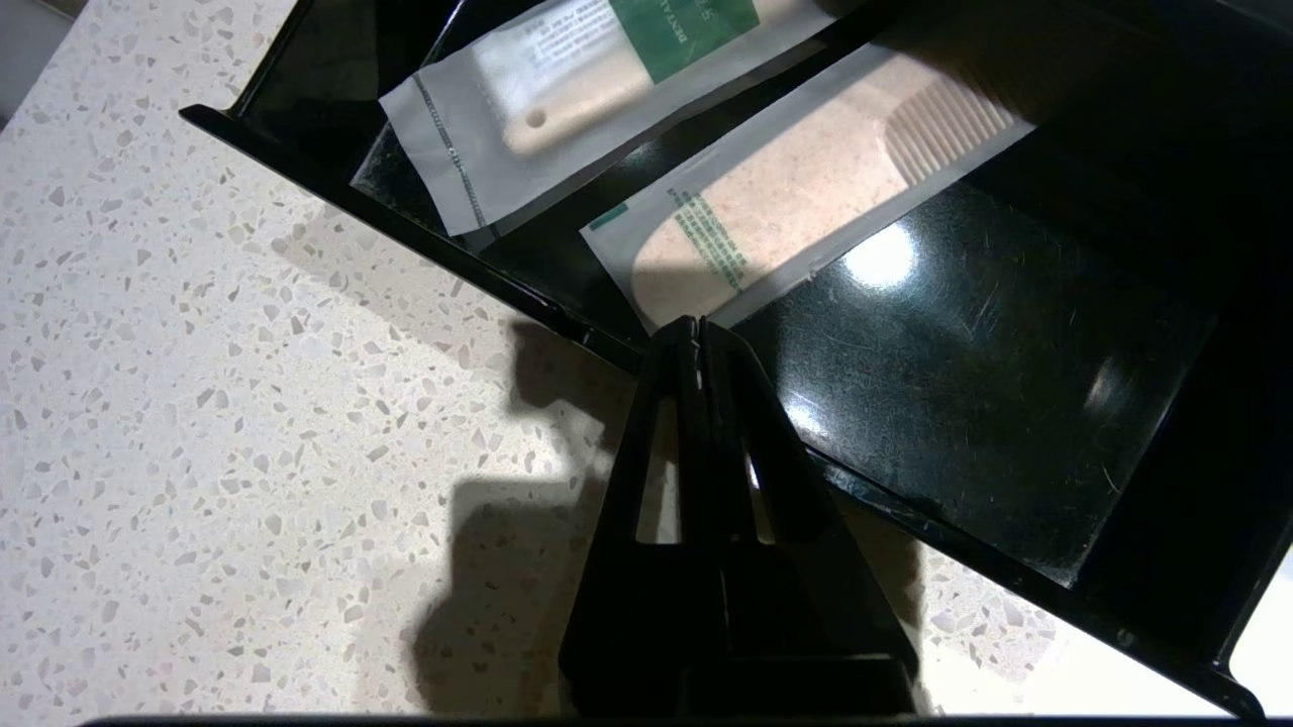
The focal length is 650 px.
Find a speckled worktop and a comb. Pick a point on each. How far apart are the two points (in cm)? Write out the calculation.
Speckled worktop: pixel (201, 405), depth ≈ 17.3 cm
Comb: pixel (807, 191), depth ≈ 14.2 cm
Offset across the image ≈ 16.2 cm
Depth offset = 17.3 − 14.2 = 3.1 cm
Straight-line distance = √(offset across the image² + depth offset²) = √(16.2² + 3.1²) = 16.5 cm
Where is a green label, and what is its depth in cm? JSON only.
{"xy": [685, 30], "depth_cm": 14.4}
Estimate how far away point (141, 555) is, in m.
0.169
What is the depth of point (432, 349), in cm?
17.1
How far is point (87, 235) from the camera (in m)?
0.180
